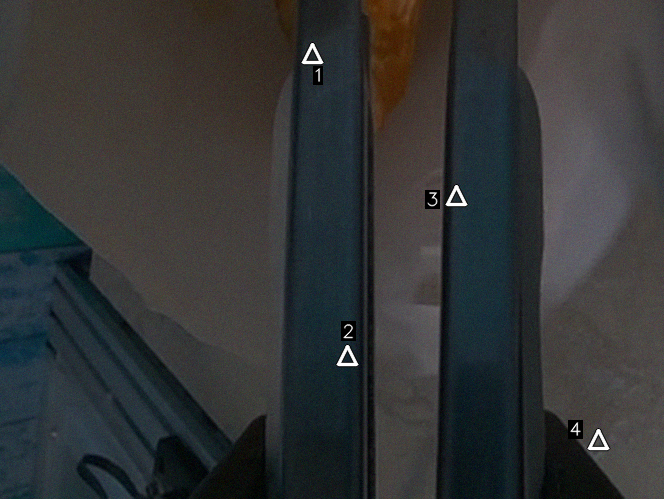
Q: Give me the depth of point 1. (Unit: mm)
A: roughly 80 mm
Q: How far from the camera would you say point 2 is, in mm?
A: roughly 73 mm
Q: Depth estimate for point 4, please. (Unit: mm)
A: roughly 273 mm
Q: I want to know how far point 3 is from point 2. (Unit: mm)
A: roughly 18 mm
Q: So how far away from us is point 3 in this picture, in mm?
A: roughly 77 mm
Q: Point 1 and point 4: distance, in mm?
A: roughly 228 mm
